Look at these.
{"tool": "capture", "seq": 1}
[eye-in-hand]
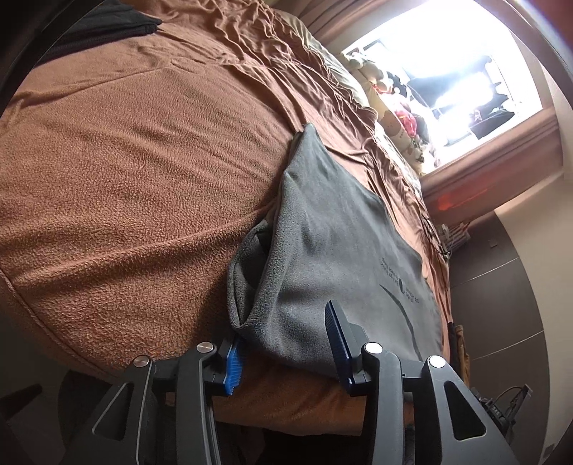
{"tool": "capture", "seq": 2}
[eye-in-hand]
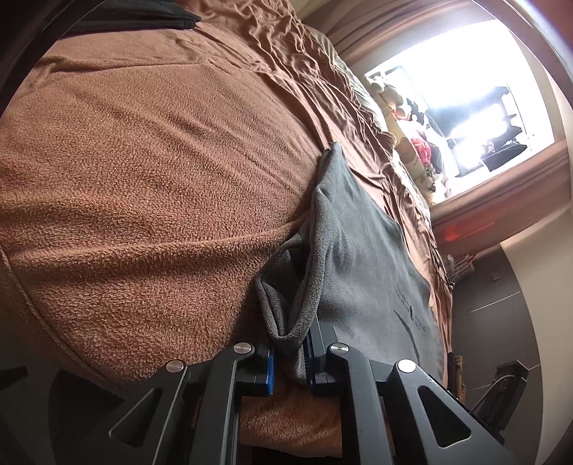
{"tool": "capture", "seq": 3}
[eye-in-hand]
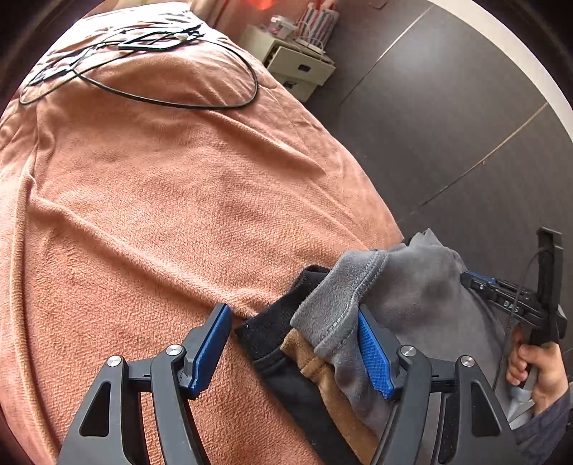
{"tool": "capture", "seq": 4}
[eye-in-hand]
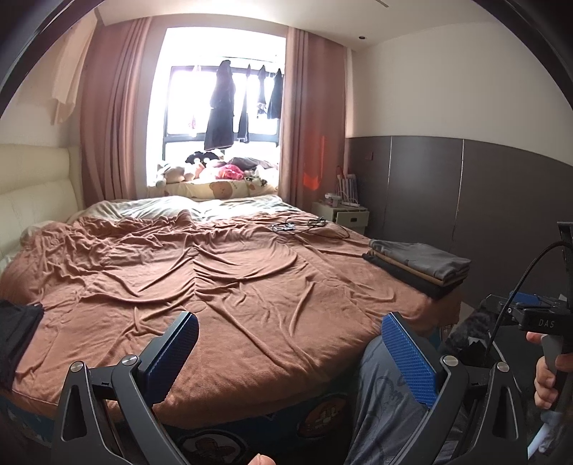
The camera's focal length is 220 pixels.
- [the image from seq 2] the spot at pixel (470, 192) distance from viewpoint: 134.1 centimeters
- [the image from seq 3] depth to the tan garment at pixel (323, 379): 10.1 centimeters
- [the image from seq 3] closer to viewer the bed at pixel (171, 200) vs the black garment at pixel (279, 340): the black garment
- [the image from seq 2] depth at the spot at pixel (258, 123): 20.1 centimeters
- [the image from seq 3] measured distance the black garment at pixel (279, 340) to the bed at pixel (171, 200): 11.9 centimeters
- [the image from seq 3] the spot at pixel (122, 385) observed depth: 5.0 centimeters
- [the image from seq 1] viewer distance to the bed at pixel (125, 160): 10.5 centimeters
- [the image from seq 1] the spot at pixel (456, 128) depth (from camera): 165.2 centimeters
